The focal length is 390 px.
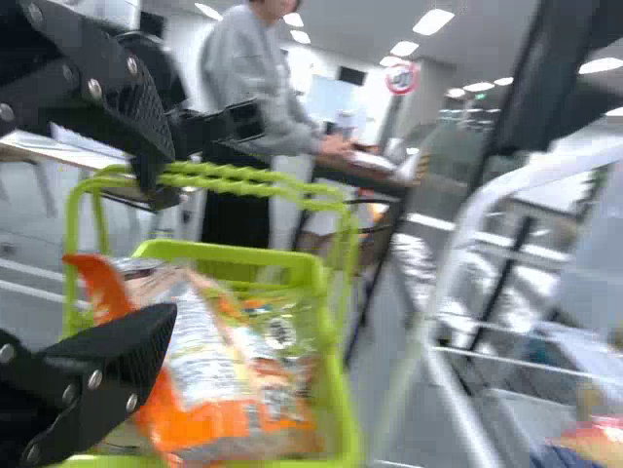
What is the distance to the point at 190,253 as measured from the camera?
584 mm

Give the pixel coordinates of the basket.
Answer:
(228, 258)

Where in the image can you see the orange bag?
(206, 367)

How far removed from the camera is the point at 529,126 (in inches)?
65.22

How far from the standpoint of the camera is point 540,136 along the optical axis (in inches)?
64.37

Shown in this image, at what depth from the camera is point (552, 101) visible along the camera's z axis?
5.236 ft

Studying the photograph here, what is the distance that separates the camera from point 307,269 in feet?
2.049

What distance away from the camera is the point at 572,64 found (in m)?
1.535

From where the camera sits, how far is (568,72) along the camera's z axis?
5.080 feet

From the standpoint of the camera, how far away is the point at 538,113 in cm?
163.2
